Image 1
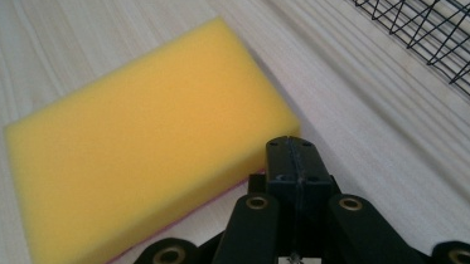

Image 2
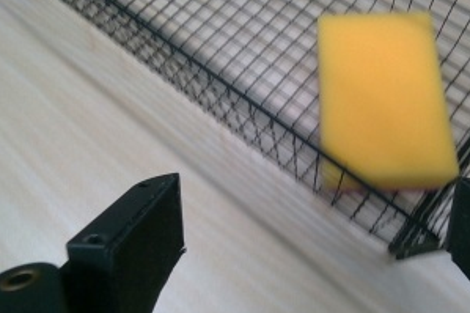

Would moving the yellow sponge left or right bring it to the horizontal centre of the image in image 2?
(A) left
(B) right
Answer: (A) left
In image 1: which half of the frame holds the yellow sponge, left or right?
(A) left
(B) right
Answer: (A) left
